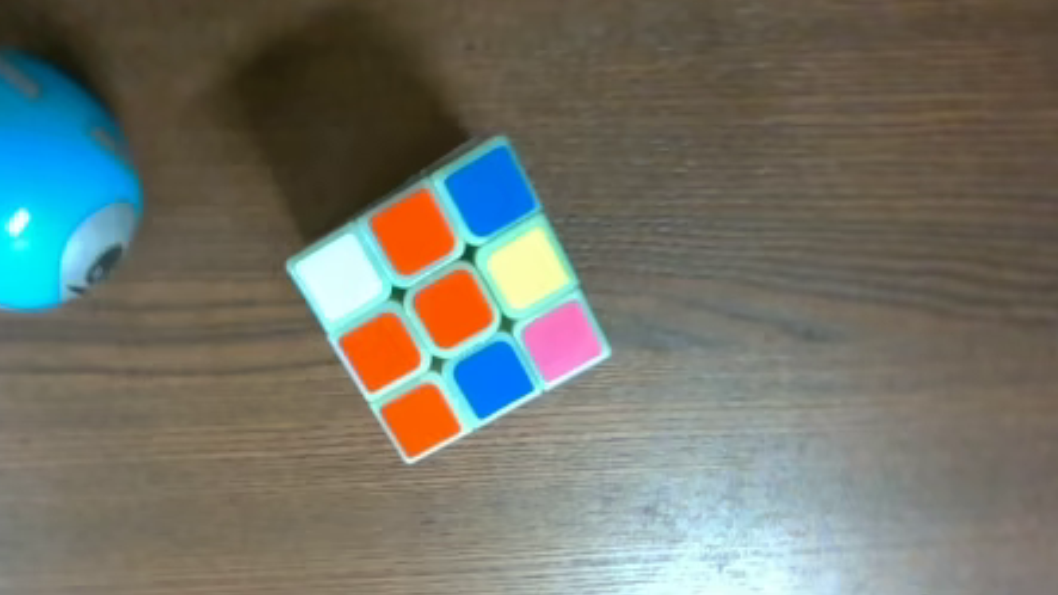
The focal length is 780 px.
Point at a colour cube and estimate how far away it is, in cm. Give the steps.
Position in the image: (440, 287)
Opposite edges: (341, 361), (558, 241)
Span in the image = √((558 − 341)² + (361 − 241)²) = 248 px
Physical span ≈ 5.6 cm
Distance = focal length × physical span / span in the image = 780 × 5.6 / 248 = 17.6 cm
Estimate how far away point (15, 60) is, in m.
0.172
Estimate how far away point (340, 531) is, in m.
0.253
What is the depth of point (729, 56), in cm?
21.7
